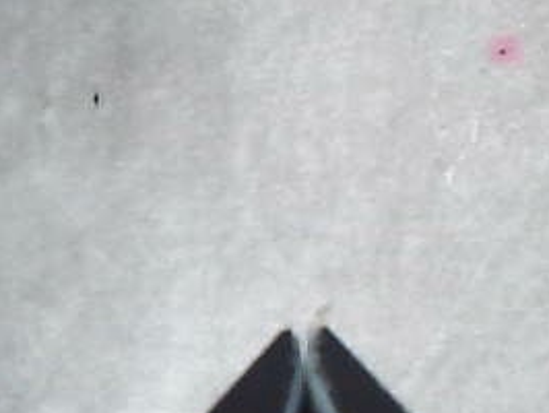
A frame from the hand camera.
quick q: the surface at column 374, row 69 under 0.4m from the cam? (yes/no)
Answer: Yes.
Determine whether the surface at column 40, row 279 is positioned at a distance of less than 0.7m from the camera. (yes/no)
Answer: Yes.
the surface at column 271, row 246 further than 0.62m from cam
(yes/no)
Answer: No.
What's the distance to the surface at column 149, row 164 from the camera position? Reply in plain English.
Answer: I'd estimate 0.354m.
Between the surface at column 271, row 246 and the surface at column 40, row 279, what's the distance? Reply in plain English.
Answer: About 0.100m.
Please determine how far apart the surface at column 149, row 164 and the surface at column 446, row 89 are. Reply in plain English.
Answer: Estimated: 0.117m.
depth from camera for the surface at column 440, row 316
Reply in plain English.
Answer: I'd say 0.303m.
